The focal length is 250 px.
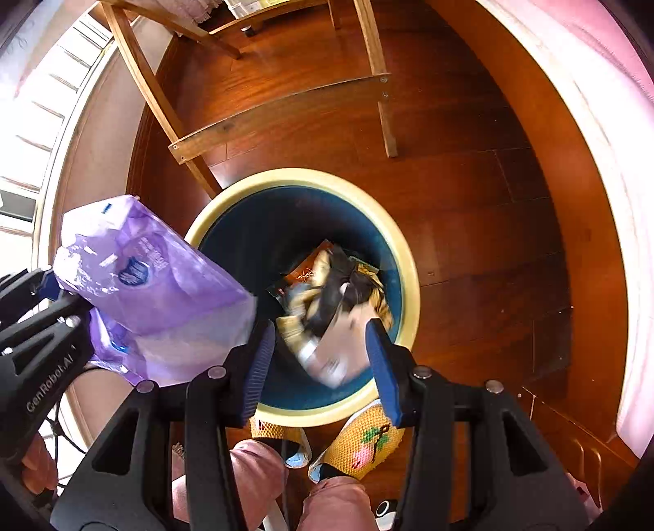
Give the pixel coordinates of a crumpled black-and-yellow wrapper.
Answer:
(331,302)

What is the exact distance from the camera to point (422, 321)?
41.0 centimetres

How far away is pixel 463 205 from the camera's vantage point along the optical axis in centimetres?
40.7

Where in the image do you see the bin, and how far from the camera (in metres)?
[302, 175], 0.215 metres

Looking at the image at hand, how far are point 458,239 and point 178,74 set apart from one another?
1.06m

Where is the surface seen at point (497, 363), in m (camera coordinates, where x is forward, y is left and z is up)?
(0.360, -0.340, -0.206)

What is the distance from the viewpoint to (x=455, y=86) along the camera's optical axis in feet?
1.40

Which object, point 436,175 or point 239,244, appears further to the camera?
point 436,175

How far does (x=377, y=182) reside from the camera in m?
0.45

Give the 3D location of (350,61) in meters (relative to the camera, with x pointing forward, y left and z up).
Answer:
(0.502, -0.077, 0.498)

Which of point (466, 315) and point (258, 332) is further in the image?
point (466, 315)

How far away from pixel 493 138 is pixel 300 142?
422mm

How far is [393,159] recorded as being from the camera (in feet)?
1.47

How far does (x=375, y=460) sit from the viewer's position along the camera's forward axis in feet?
1.09

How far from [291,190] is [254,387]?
192 millimetres

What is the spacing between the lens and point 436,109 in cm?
43.3

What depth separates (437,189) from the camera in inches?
16.62

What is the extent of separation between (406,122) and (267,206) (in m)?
0.37

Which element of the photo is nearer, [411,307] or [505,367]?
[411,307]
